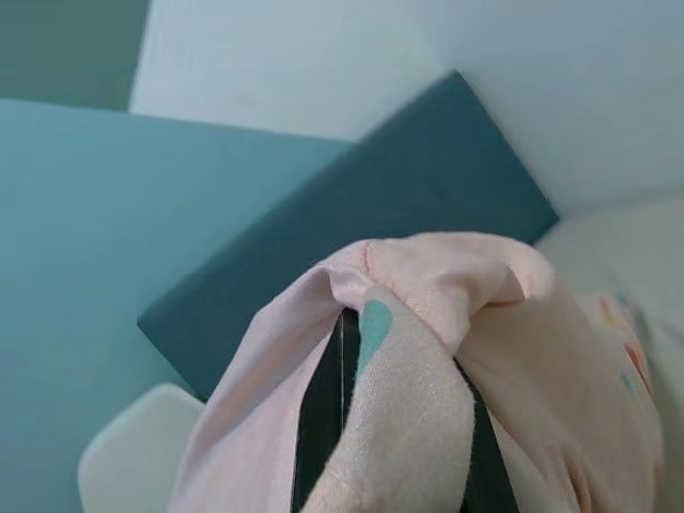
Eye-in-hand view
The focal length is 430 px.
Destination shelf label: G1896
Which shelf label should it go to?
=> G1896
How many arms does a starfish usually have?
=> Five
Judge whether the surface at (650, 337) lies more than 0.3 m away from the camera.
=> yes
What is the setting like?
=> Indoors, with plain blue-green and white surfaces
How much farther away does the surface at (187, 324) sit than the pink cloth seen at (416, 364)? (in m)
=> Just about 0.736 m.
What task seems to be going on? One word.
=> Lifting
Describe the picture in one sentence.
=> A black gripper holds a draped pale pink cloth with a few colourful marks, in front of plain teal, light blue and white surfaces.
